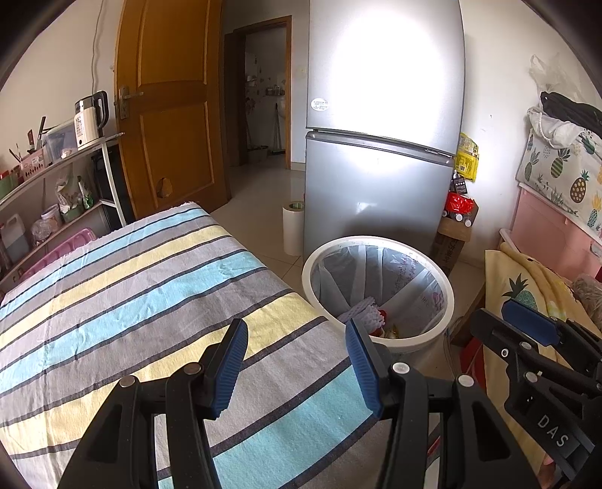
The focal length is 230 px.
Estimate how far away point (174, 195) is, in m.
1.238
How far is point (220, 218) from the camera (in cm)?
151.9
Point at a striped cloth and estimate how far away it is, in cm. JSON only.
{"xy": [143, 293], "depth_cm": 23.8}
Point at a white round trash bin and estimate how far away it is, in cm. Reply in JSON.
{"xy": [380, 240], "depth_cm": 41.9}
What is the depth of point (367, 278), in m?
0.461
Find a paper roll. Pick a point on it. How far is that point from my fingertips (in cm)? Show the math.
Where the fingertips would meet: pixel (298, 323), depth: about 13.1 cm
Paper roll: pixel (293, 226), depth: about 106.9 cm
Ahead = object depth - fingertip depth = 106.9 - 13.1 = 93.8 cm
Right of the fingertips: about -2.3 cm
Down from the fingertips: about -20.7 cm
Distance = sqrt(ahead^2 + right^2 + down^2) = sqrt(93.8^2 + (-2.3)^2 + (-20.7)^2) = 96.1 cm
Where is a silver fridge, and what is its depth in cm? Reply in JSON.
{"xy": [380, 151], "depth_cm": 59.2}
